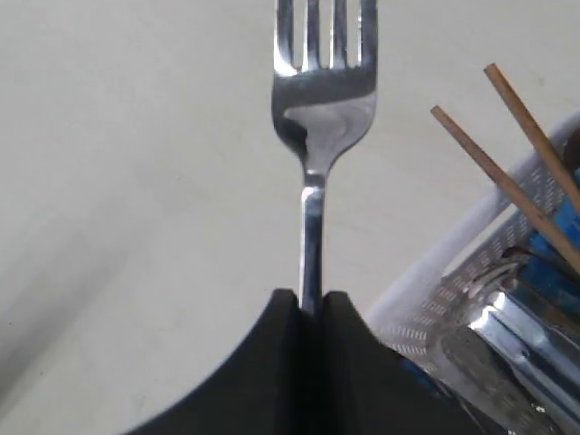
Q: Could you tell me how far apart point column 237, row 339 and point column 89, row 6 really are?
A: Somewhere around 360 mm.
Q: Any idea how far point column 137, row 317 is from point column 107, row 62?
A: I get 235 mm.
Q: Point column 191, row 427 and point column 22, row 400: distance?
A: About 408 mm.
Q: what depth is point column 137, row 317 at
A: Maybe 379 mm.
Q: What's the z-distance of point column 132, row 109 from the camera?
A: The depth is 436 mm.
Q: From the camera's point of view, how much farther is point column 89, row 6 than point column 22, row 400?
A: By about 91 mm.
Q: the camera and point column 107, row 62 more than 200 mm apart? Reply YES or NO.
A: YES
